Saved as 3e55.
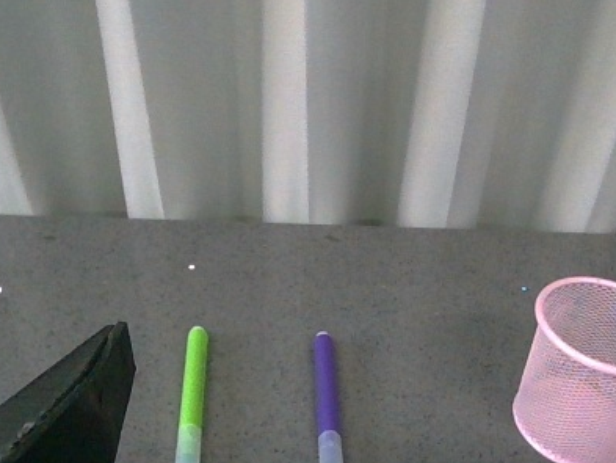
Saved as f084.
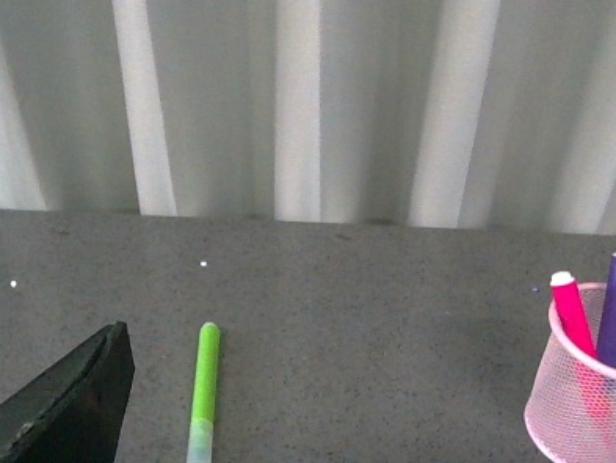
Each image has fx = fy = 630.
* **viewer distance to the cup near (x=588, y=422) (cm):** 38.6
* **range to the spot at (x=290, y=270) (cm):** 59.1
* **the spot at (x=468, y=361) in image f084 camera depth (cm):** 49.4
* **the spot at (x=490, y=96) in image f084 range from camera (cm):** 58.2
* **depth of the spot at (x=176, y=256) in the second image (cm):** 60.3
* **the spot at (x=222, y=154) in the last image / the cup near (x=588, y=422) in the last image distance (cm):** 42.9
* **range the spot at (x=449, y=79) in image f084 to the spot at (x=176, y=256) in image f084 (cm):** 30.8
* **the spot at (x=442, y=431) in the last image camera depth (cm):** 43.6
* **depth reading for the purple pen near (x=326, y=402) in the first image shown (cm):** 44.3
